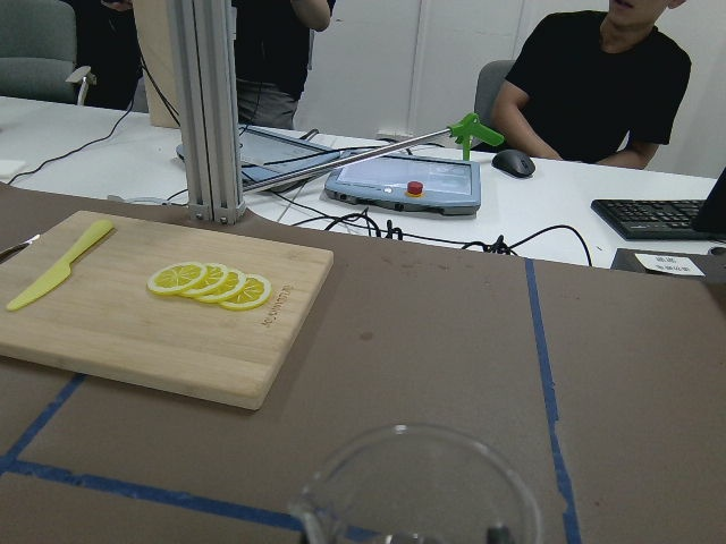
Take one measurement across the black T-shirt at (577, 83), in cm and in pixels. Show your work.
Physical span ≈ 46.2 cm
Edges: (514, 65), (675, 113)
Span in pixels = √((675 − 514)² + (113 − 65)²) = 168 px
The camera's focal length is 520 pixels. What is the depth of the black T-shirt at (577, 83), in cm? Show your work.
Distance from the camera = focal length × physical span ÷ span in pixels = 520 × 46.2 ÷ 168 = 143.0 cm
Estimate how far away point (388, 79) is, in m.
2.42
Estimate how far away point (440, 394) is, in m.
0.45
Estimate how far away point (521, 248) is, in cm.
89.0
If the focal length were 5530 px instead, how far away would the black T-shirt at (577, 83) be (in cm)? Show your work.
Distance from the camera = focal length × physical span ÷ span in pixels = 5530 × 46.2 ÷ 168 = 1520.8 cm
